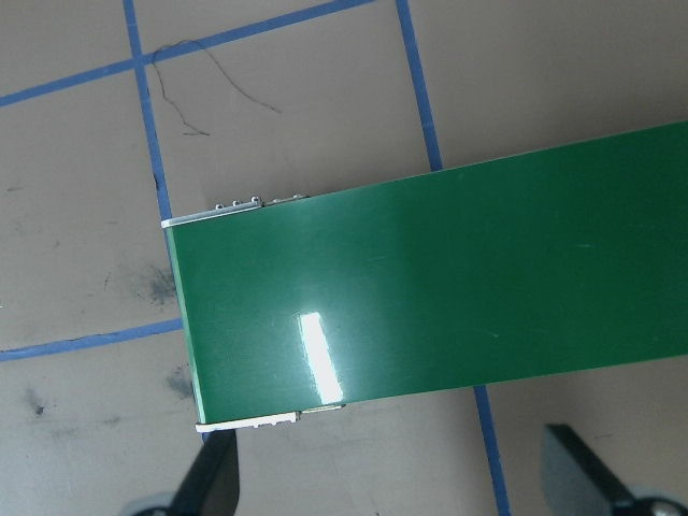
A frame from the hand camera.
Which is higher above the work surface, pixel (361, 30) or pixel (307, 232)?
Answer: pixel (307, 232)
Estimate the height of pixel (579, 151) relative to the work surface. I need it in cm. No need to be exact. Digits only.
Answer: 6
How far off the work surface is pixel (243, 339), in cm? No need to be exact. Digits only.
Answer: 6
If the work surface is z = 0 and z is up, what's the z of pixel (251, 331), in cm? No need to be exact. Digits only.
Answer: 6
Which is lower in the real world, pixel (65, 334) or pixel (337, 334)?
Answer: pixel (65, 334)
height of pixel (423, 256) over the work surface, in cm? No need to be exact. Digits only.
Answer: 6
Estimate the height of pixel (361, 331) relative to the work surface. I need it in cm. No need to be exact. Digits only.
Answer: 6
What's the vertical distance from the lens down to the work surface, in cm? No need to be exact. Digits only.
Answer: 42
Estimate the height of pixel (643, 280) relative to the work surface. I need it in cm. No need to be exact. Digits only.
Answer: 6
